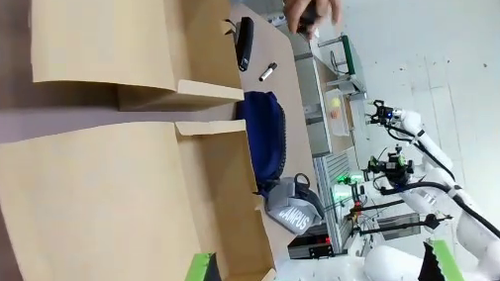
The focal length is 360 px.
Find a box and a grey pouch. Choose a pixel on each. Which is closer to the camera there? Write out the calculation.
Box: pixel (131, 2), depth ≈ 29.3 cm
Grey pouch: pixel (294, 205), depth ≈ 78.2 cm
Compare the depths: 29.3 < 78.2
Closer to the camera: box
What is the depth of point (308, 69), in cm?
218.8
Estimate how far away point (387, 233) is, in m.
2.798
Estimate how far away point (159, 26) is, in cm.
33.9
